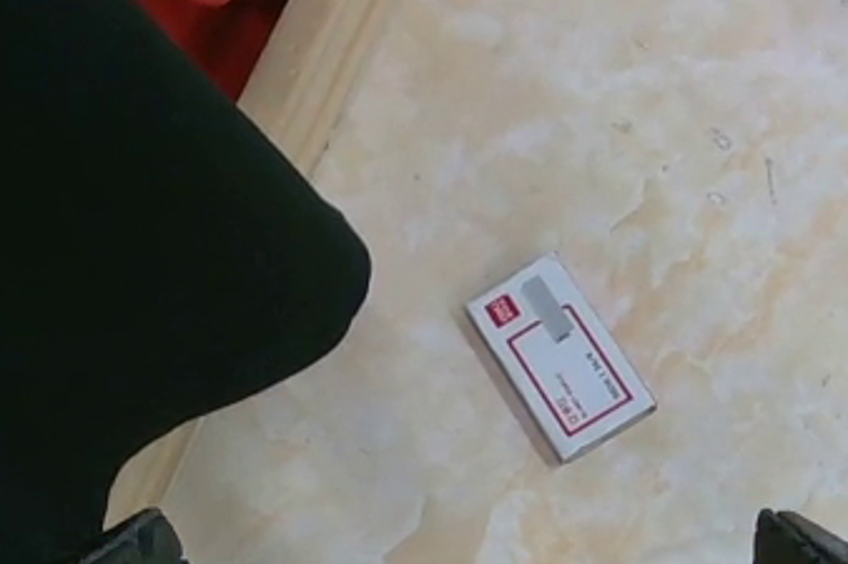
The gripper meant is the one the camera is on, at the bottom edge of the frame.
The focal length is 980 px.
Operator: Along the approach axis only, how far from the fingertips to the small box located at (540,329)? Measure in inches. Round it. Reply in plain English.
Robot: Ignoring sideways offset, the small box located at (540,329) is ahead of the fingertips along the gripper's axis by 7 in.
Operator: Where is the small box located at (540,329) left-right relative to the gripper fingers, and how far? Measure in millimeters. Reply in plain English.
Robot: Measured left/right from the fingertips, the small box located at (540,329) sits 26 mm right.
